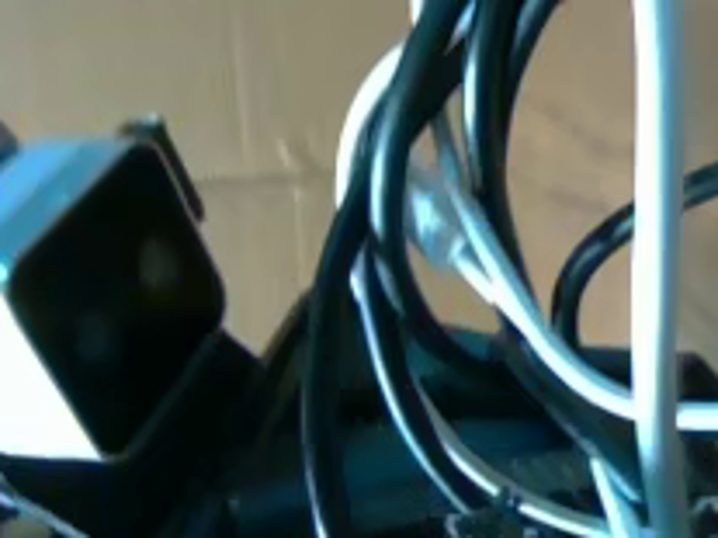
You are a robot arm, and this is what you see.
Of the point at (29, 123) and the point at (248, 428), the one nearer the lens is the point at (248, 428).
The depth at the point at (36, 484) is 8 inches.
distance from the point at (272, 307) to the point at (29, 123) is roughly 9 inches
The depth at the point at (532, 487) is 7 inches.
In this photo, of the point at (306, 432) and the point at (272, 307), the more distant one is the point at (272, 307).
Along the camera's viewing axis, the point at (84, 91) is 37 inches out.
